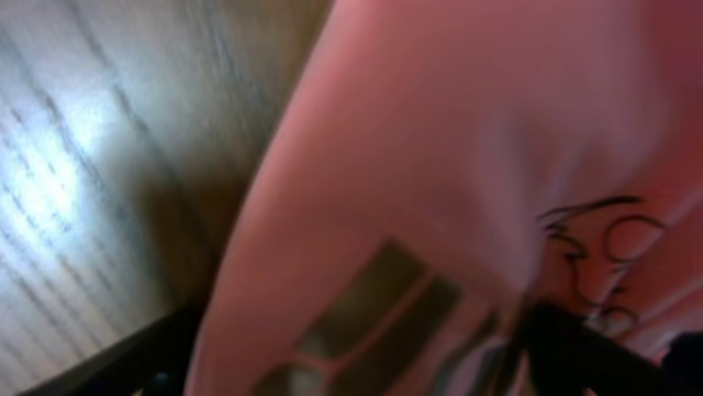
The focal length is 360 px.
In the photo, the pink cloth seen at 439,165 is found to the right of the gripper.
